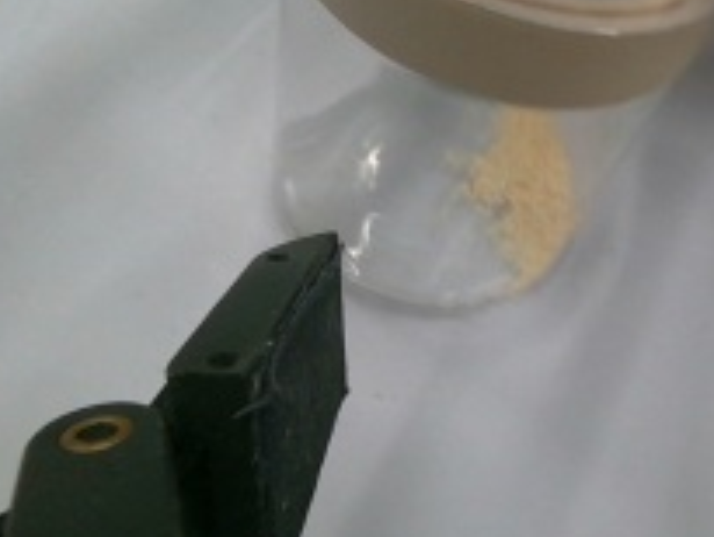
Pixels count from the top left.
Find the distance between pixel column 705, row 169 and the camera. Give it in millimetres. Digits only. 220
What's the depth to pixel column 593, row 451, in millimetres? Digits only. 171
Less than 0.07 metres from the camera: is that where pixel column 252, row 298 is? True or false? false
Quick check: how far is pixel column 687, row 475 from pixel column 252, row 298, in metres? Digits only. 0.130
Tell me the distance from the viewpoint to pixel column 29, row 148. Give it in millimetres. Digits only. 196
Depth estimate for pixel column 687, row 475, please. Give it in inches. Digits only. 6.7
